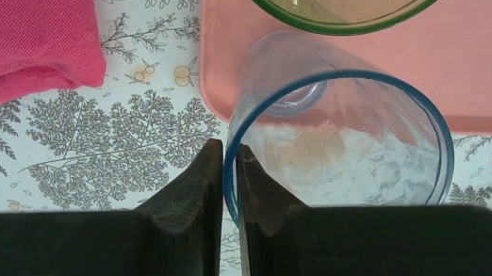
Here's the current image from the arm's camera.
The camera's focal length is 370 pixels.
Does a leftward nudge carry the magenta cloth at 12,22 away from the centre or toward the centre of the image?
away from the centre

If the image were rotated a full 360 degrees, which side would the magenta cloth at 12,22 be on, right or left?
left

